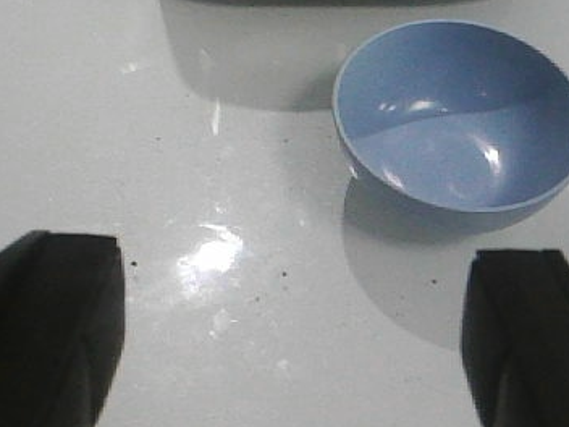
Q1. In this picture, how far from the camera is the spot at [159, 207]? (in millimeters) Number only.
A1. 440

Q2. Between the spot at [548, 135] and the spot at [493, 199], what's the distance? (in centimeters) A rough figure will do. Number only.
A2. 5

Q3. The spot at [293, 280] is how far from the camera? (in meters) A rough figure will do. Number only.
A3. 0.42

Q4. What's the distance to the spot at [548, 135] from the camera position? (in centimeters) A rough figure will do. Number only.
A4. 43

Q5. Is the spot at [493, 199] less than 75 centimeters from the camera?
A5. Yes.

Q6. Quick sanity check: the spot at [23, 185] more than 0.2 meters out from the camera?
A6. Yes.

